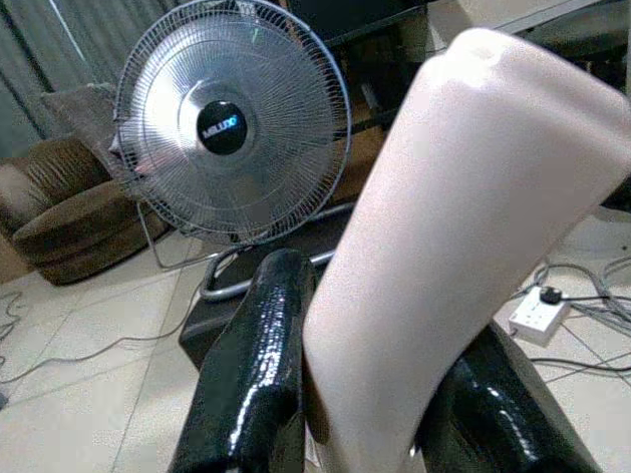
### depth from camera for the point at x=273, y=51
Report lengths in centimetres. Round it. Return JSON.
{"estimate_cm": 71}

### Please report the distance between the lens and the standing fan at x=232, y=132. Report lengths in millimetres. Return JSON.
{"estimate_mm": 727}

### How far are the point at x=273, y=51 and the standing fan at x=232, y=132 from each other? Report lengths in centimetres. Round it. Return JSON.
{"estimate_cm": 16}

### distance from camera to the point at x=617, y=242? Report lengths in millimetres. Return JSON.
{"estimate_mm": 966}

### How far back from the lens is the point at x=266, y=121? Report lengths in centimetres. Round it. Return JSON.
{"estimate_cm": 73}

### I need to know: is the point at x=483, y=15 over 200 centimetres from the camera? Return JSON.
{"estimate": false}

